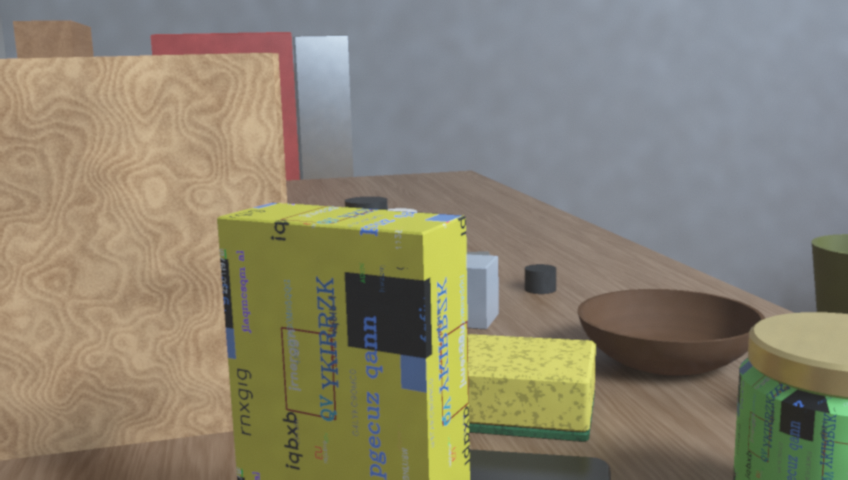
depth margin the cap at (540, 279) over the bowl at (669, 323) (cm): 14.1
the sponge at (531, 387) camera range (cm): 50.6
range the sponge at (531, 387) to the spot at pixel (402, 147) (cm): 362.8
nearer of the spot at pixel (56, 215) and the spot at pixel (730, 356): spot at pixel (56, 215)
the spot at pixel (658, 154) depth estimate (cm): 377.2
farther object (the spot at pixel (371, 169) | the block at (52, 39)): spot at pixel (371, 169)
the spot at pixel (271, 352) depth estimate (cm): 35.2
